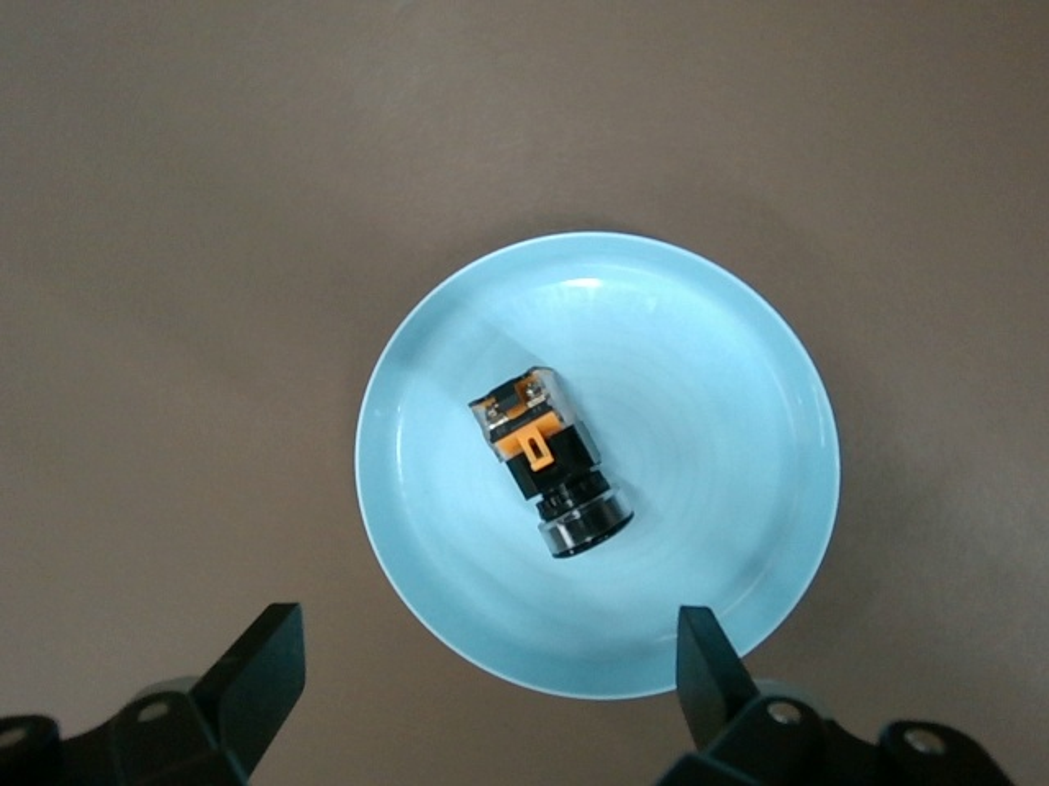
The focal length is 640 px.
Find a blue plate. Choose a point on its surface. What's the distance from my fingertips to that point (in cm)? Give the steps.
Where the fingertips would meet: pixel (489, 639), depth ≈ 16.4 cm
Blue plate: pixel (694, 385), depth ≈ 24.7 cm
Ahead = object depth - fingertip depth = 24.7 - 16.4 = 8.3 cm
Right of the fingertips ≈ 7.4 cm
Down from the fingertips ≈ -6.8 cm
Straight-line distance = sqrt(ahead^2 + right^2 + down^2) = sqrt(8.3^2 + 7.4^2 + (-6.8)^2) = 13.0 cm
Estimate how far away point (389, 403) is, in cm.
26.0
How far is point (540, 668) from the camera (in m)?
0.266
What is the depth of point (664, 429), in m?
0.252
